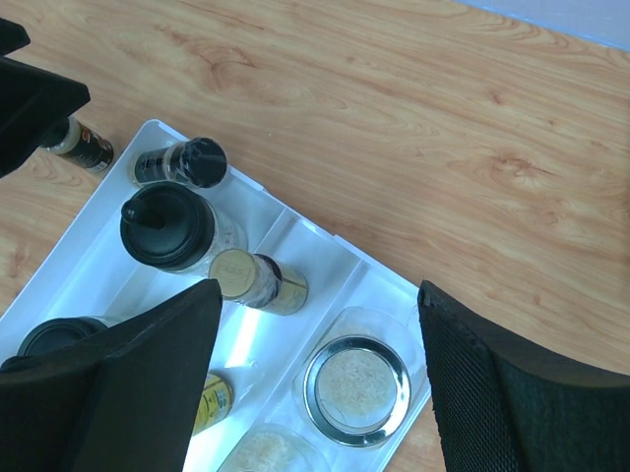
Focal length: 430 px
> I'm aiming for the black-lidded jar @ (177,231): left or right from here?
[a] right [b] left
[b] left
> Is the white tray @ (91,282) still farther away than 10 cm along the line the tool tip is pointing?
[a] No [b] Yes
[b] Yes
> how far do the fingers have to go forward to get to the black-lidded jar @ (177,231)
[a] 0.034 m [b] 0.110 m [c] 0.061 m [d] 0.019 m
[b] 0.110 m
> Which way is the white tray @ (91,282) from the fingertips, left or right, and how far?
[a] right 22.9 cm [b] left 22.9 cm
[b] left 22.9 cm
